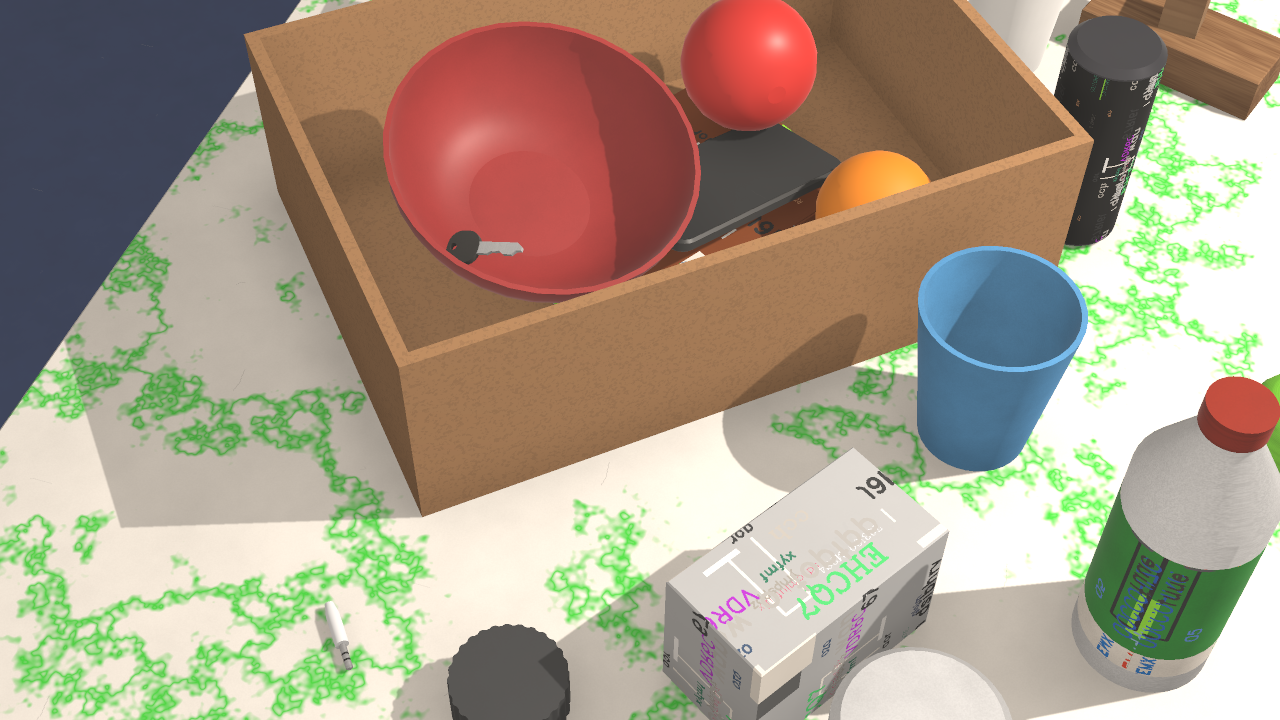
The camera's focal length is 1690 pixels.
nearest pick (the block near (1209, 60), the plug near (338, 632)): The plug.
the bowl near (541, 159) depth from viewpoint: 94.1 centimeters.
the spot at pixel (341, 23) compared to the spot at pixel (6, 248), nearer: The spot at pixel (341, 23).
